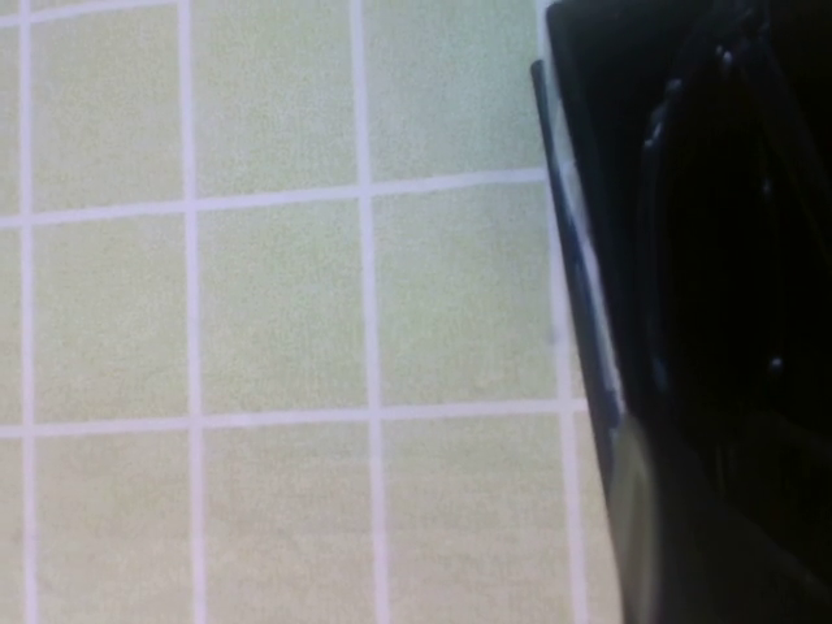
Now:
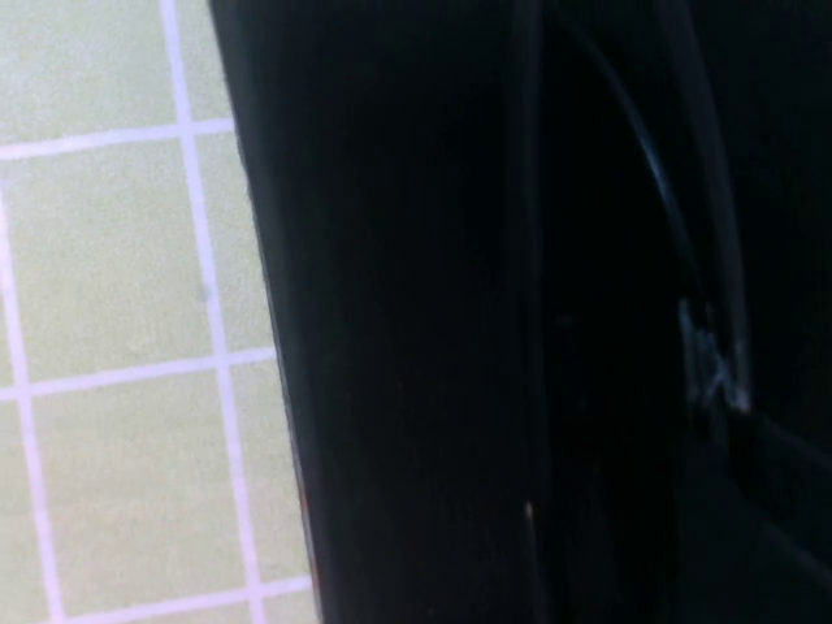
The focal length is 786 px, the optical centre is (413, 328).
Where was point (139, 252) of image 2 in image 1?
[495, 290]
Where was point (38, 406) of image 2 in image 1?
[387, 430]
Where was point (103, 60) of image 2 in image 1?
[478, 104]
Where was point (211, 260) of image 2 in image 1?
[564, 303]
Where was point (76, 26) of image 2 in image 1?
[455, 71]
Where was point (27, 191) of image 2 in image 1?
[397, 226]
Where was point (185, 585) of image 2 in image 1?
out of view
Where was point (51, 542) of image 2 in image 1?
[386, 566]
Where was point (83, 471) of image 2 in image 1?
[423, 499]
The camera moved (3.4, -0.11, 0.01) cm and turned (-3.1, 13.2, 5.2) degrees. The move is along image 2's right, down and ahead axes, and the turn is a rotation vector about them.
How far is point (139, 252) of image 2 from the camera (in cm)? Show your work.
Same point in image 1: (495, 290)
Lens distortion: small
With the camera's turn undone = (495, 290) rotated by (3.1, -13.2, -5.2) degrees = (307, 248)
Shift in x = 307 - 139 = 168 px
Pixels from centre = 307 - 413 = -106 px
Depth = (focal length · move right - pixels from centre · move ahead) / shift = (786 · 3.4 - (-106) · 0.01) / 168 = (2672.4 - (-1.06)) / 168 = 2673.46 / 168 = 15.9 cm
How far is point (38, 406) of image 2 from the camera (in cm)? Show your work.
Same point in image 1: (387, 430)
Lens distortion: small
With the camera's turn undone = (387, 430) rotated by (3.1, -13.2, -5.2) degrees = (210, 400)
Shift in x = 210 - 38 = 172 px
Pixels from centre = 210 - 413 = -203 px
Depth = (focal length · move right - pixels from centre · move ahead) / shift = (786 · 3.4 - (-203) · 0.01) / 172 = (2672.4 - (-2.03)) / 172 = 2674.43 / 172 = 15.5 cm
